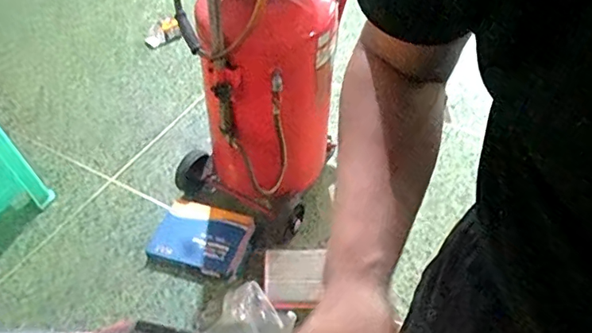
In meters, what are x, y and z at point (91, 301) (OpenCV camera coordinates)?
(-0.566, 0.374, 1.457)

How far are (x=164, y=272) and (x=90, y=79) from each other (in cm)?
107.0

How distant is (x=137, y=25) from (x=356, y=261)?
2390mm

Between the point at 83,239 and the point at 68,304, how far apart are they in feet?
0.743

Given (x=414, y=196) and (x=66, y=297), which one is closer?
(x=414, y=196)

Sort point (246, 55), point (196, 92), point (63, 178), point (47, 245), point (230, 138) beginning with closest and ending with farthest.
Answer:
1. point (246, 55)
2. point (230, 138)
3. point (47, 245)
4. point (63, 178)
5. point (196, 92)

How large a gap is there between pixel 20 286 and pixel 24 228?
0.685 feet

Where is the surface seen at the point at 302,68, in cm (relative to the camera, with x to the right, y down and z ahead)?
(1.6, -24.7, 130.7)

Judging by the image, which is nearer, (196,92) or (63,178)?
(63,178)

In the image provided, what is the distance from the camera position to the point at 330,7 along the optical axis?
4.417ft

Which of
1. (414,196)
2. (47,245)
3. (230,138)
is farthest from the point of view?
(47,245)

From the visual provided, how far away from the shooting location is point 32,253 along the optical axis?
1.538 meters

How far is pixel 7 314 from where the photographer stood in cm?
142.8

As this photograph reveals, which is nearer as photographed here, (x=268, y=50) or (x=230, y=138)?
(x=268, y=50)

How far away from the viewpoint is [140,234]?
1614 millimetres

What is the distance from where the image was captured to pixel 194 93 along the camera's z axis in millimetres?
2165

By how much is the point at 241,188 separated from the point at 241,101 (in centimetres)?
34.5

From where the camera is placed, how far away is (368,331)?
327 mm

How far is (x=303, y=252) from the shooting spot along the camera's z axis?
1549 mm

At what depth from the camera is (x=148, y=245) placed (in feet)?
5.082

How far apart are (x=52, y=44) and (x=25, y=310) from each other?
38.79 inches

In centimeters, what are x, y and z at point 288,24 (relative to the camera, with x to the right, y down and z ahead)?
(-2.0, -34.6, 125.1)

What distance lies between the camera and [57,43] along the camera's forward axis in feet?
6.381
